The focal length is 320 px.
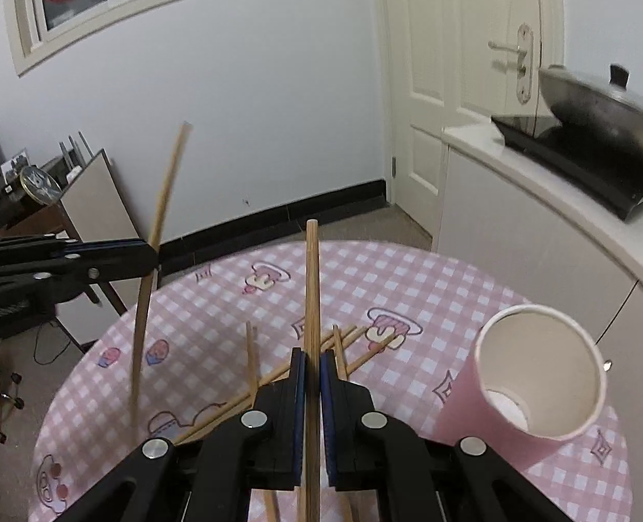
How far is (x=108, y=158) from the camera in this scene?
1.18m

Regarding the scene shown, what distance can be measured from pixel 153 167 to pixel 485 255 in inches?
55.17

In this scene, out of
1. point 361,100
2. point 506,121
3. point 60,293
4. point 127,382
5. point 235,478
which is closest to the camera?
point 235,478

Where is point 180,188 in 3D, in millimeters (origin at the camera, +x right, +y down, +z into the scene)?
(-678, -362, 1415)

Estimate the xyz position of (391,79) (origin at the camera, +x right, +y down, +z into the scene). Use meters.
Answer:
(0.341, -0.879, 1.337)

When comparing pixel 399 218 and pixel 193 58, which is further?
pixel 399 218

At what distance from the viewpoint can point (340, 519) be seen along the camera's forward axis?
15.8cm

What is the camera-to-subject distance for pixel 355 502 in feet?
0.54

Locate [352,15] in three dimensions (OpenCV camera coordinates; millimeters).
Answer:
(155, -1151, 1164)

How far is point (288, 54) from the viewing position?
121.2cm

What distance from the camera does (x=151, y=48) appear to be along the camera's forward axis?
3.250ft

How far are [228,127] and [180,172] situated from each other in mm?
308

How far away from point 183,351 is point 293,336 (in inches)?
4.34

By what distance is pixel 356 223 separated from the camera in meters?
1.66

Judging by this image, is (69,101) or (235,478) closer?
(235,478)

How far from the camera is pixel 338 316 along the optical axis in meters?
0.30

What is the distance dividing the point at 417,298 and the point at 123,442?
1.008ft

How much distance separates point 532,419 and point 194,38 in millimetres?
1532

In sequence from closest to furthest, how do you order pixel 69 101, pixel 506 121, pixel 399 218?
pixel 506 121 → pixel 69 101 → pixel 399 218

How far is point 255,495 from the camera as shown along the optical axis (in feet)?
0.57

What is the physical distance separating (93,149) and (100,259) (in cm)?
145.9

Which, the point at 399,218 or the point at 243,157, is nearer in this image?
the point at 243,157

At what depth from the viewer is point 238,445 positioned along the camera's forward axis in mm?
65
